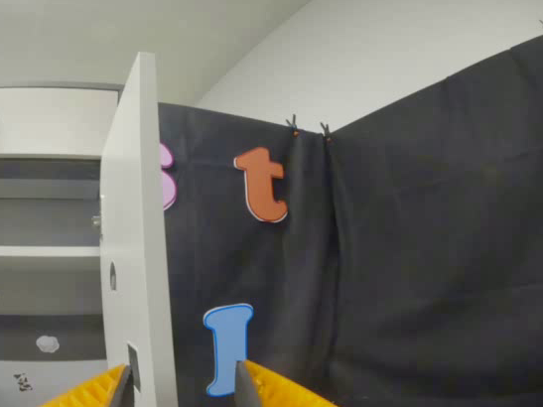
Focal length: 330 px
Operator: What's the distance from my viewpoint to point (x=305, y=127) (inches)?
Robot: Approx. 55.5 inches.
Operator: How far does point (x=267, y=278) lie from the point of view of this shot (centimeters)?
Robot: Approx. 86.3 centimeters.
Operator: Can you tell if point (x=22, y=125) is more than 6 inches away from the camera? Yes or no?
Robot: Yes.
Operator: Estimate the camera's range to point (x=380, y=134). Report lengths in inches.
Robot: Approx. 43.4 inches.
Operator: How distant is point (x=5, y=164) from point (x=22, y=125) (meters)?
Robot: Approx. 0.072 meters.
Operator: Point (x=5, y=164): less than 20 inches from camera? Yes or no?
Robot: Yes.
